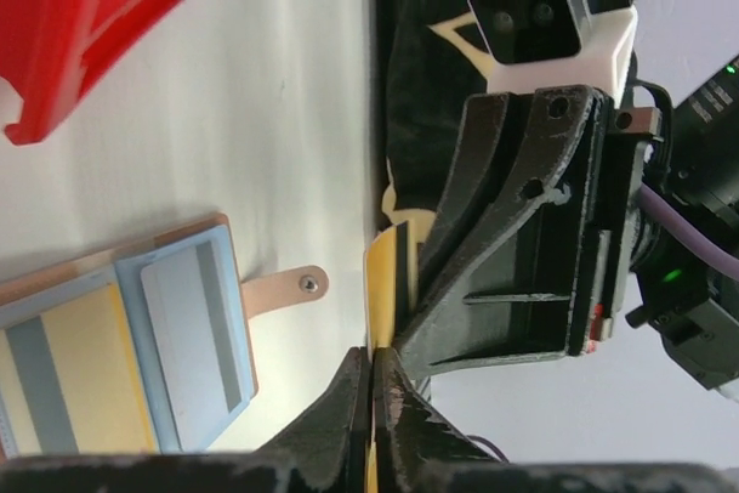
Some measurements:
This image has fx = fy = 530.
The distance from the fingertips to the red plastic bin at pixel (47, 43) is 108mm.
